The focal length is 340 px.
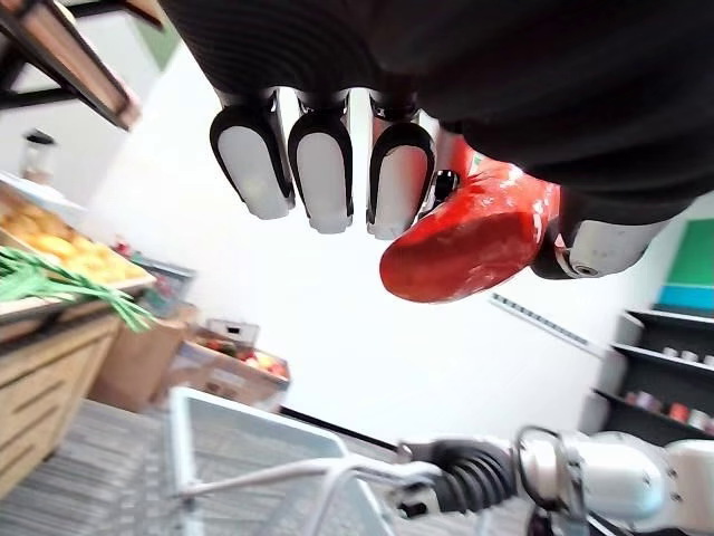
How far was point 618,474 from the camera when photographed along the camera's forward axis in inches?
9.19

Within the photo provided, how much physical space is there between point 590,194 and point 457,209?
40 mm

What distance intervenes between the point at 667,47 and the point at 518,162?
26mm

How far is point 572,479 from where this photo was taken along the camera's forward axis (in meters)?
0.241

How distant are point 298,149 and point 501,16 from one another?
0.064 meters

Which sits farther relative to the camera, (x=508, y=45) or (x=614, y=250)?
(x=614, y=250)

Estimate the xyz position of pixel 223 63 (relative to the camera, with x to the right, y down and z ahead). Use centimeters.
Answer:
(-3.2, -4.8, 7.5)

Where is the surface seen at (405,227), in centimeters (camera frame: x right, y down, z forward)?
(1.4, -1.9, 12.2)

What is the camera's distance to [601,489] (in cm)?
23.4

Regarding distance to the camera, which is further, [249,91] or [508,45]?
[249,91]

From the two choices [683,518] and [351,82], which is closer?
[351,82]

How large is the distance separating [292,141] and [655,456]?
0.318m

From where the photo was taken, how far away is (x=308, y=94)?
0.086m

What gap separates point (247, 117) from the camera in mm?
90

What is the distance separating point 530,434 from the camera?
282 millimetres

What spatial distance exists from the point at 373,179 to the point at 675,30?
0.240 feet

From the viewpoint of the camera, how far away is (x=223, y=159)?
0.323ft

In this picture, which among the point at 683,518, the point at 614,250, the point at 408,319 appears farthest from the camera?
the point at 408,319

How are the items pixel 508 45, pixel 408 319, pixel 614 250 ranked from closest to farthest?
1. pixel 508 45
2. pixel 614 250
3. pixel 408 319

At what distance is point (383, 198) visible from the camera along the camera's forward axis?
0.361 feet

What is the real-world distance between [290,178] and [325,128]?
1.09 inches

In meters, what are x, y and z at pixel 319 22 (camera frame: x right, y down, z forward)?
(-0.009, -0.049, 0.065)

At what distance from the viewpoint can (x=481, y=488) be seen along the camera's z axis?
0.253m
